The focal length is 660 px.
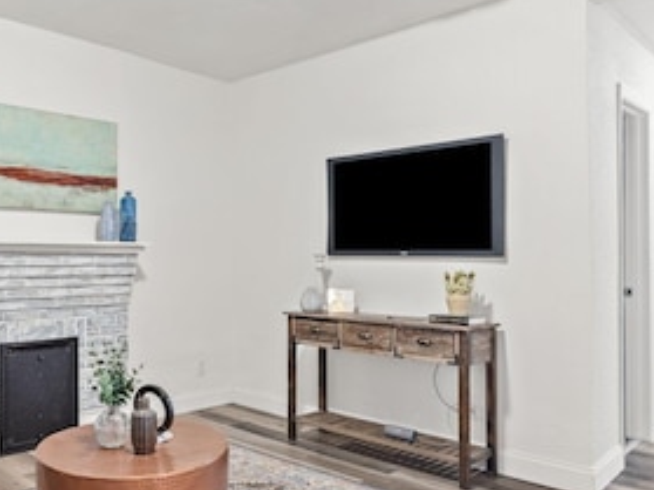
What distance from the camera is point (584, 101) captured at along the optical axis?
359 centimetres

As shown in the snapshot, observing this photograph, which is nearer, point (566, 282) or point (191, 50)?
point (566, 282)

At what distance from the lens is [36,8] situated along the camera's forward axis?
11.9 feet

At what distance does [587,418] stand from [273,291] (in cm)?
230

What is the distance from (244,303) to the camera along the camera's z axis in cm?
518

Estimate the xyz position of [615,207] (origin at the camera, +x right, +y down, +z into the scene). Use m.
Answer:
(1.49, -0.19, 3.87)

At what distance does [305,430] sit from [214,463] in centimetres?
215

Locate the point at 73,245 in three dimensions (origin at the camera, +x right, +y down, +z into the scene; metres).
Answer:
(-1.59, 0.00, 3.87)

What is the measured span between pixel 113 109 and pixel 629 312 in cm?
360

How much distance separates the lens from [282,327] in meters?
4.91

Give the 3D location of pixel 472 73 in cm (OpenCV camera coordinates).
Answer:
(78, -97, 397)

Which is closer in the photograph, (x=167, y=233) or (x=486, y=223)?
(x=486, y=223)

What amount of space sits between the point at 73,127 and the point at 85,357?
150 centimetres

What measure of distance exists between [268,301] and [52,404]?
71.1 inches

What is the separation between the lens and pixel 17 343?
3.67 m

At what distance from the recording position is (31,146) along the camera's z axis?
3841mm

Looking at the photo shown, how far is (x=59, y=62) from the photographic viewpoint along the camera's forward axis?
406 cm

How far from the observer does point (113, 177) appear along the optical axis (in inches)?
171

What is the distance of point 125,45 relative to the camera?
4.35 m

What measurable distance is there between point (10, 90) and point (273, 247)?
218 centimetres
